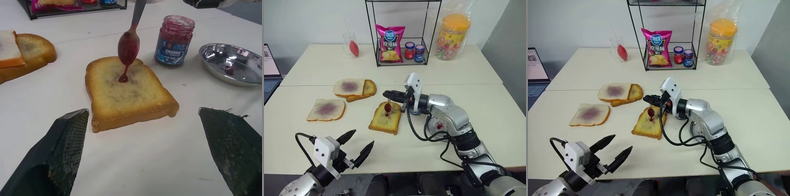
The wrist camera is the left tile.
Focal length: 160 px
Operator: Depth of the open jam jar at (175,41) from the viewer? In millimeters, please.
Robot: 270 mm.
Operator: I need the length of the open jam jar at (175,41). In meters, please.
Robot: 0.094 m.
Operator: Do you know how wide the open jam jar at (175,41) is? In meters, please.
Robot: 0.057 m.
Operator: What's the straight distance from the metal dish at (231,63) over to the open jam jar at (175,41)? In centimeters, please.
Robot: 15.7 cm.
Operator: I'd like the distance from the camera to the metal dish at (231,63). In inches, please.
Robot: 13.3 in.
